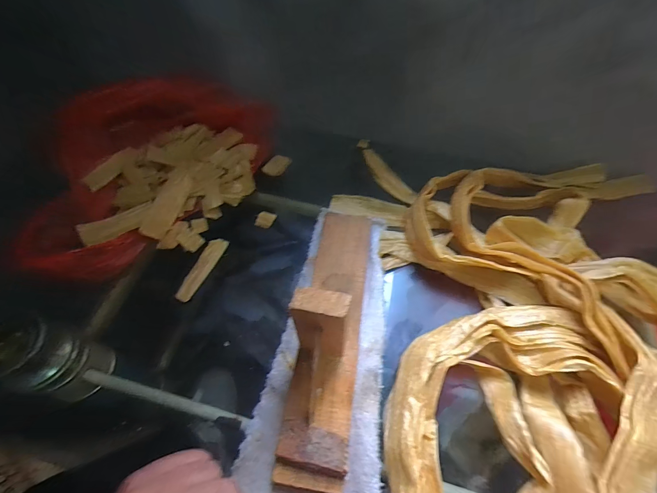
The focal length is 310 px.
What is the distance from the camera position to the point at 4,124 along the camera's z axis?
0.295 m

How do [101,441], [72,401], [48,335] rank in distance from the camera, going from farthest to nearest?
[101,441] > [72,401] > [48,335]

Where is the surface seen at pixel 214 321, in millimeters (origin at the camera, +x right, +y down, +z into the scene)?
(-249, 164, 686)

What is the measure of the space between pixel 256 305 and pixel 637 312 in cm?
43.6

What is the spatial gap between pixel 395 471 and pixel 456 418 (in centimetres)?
20.1

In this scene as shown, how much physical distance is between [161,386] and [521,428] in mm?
631

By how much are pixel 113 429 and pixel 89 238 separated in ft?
1.019

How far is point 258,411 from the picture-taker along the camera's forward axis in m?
0.298

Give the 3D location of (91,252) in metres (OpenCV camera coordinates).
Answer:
(-0.273, 0.007, 0.360)

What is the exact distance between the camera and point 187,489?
0.191 meters

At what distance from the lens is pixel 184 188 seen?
41.8cm

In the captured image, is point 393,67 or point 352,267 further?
point 393,67

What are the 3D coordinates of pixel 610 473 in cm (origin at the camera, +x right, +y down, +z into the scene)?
(21.3, 17.1, 23.6)

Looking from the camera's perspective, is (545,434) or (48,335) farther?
(48,335)

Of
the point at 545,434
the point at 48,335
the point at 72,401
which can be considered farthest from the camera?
the point at 72,401

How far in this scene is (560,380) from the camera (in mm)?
308

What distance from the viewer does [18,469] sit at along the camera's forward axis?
0.392m

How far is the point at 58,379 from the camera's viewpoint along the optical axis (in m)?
0.373

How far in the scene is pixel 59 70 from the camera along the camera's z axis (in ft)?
1.306

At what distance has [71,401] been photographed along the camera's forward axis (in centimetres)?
41.4

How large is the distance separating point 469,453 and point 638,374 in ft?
0.818

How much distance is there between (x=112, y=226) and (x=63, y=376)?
189 mm

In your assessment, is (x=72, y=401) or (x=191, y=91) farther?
(x=191, y=91)
